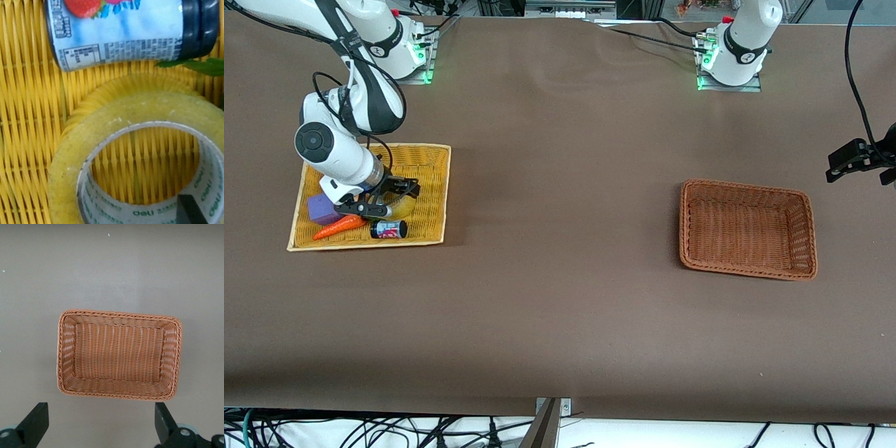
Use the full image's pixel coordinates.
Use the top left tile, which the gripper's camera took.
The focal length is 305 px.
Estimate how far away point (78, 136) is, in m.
0.15
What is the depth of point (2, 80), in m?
0.19
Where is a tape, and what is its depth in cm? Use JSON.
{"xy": [128, 108], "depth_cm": 15.0}
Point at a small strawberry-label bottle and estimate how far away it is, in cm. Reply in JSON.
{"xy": [128, 15], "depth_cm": 13.7}
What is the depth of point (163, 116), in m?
0.15
